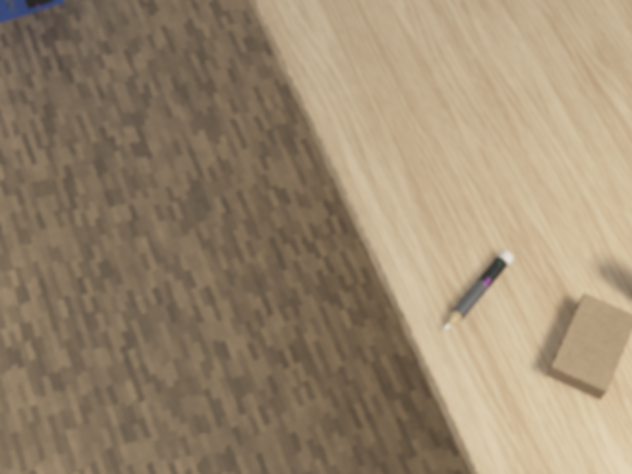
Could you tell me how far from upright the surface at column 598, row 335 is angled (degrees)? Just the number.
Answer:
90
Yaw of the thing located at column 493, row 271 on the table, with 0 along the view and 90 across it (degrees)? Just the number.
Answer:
41
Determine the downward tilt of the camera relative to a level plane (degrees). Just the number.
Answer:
63
